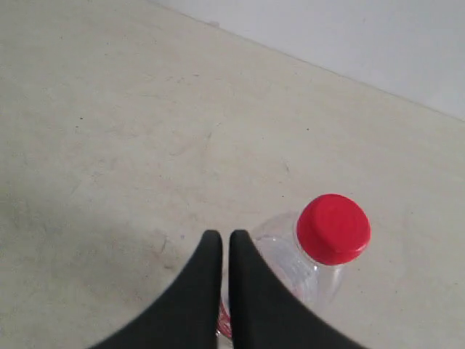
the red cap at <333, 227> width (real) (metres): 0.033
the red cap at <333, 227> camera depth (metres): 0.176
